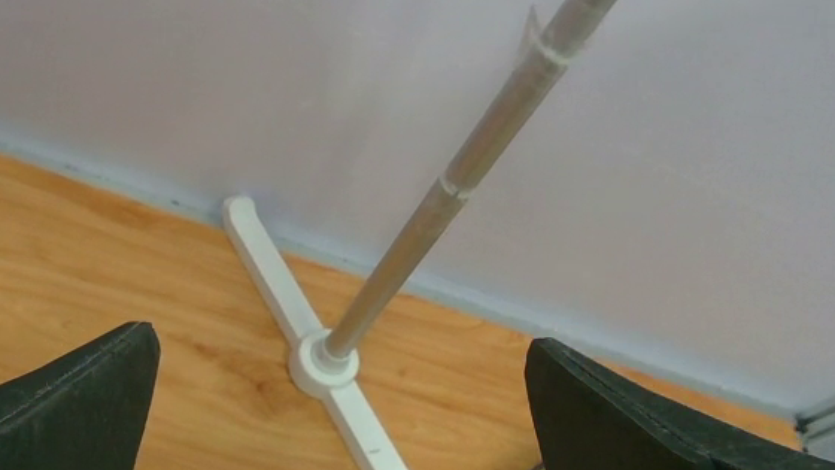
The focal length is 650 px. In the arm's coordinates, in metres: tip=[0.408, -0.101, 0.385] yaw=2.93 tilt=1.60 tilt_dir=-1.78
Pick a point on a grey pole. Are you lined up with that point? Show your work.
Grey pole: pixel (504, 126)
Where the gripper would land, going straight down: below the picture
Gap right in the picture ~ 0.111 m
Gap up in the picture ~ 0.203 m
Picture right, in the arm's axes = (cos(yaw), sin(yaw)) = (cos(2.93), sin(2.93)) = (-0.978, 0.210)
Picture up, in the arm's axes = (-sin(yaw), cos(yaw)) = (-0.210, -0.978)
Move = gap right * picture right + gap up * picture up = 0.111 * (-0.978, 0.210) + 0.203 * (-0.210, -0.978) = (-0.151, -0.175) m
Target = tip + move = (0.408, -0.101) + (-0.151, -0.175) = (0.257, -0.276) m
Distance to move = sqrt((-0.151)**2 + (-0.175)**2) = 0.231 m
Lined up (within 0.02 m)? 0.231 >= 0.02, so no
